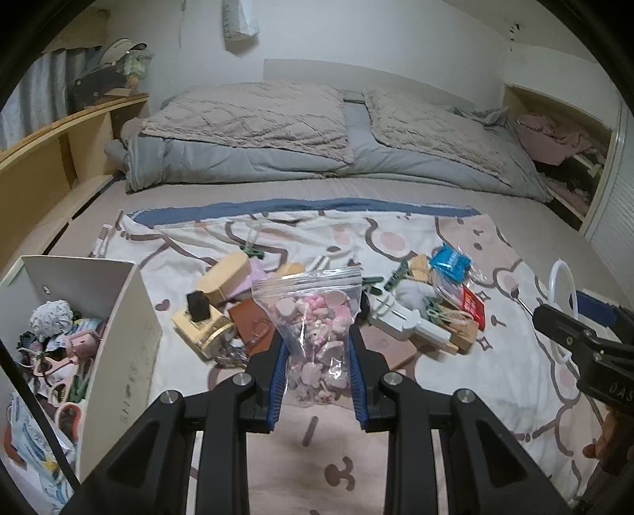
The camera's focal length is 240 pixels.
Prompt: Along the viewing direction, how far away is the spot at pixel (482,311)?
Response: 324 mm

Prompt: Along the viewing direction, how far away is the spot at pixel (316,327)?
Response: 119 mm

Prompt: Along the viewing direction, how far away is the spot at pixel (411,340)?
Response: 293 mm

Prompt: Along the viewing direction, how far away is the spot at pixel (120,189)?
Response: 577 mm

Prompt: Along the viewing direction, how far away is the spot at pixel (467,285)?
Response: 376 mm

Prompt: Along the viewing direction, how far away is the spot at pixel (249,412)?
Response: 66 mm

